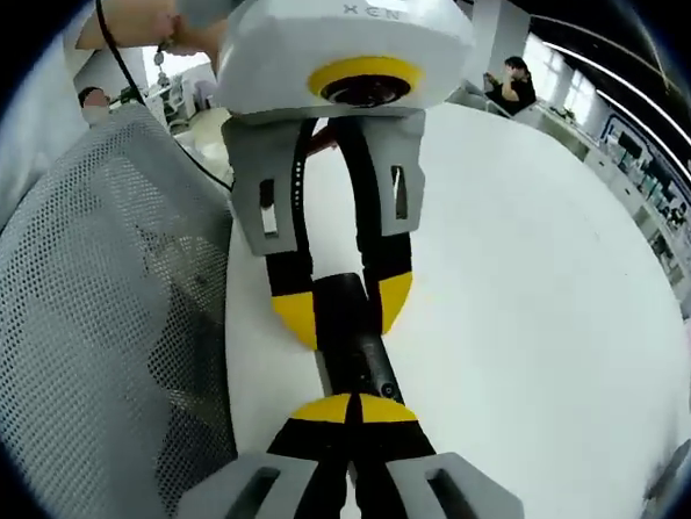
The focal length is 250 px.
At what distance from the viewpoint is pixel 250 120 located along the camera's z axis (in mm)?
82

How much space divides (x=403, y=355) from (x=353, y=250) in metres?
0.098

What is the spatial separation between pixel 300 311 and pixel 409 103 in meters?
0.122

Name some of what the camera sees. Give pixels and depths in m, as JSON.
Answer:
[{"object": "desk", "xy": [524, 303], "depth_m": 0.182}, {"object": "remote control", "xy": [355, 338], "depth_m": 0.155}]

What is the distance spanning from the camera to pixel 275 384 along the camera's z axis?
0.139 meters

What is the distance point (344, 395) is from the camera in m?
0.103

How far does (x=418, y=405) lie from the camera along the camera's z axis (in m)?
0.133

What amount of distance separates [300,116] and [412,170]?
0.062 metres

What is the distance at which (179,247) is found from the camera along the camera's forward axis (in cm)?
17.3

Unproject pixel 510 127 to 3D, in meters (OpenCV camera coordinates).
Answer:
(0.527, -0.440, 0.572)

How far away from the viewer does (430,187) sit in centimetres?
27.7

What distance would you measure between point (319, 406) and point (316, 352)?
67mm

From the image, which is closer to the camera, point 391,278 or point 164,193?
point 391,278

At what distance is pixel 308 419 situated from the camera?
0.077 metres

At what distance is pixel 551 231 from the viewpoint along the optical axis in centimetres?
25.1

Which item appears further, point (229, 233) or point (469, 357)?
point (229, 233)

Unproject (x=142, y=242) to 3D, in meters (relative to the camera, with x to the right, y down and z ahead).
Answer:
(-0.154, -0.016, 0.138)

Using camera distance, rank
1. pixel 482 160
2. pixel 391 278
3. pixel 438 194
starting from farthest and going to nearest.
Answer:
pixel 482 160
pixel 438 194
pixel 391 278
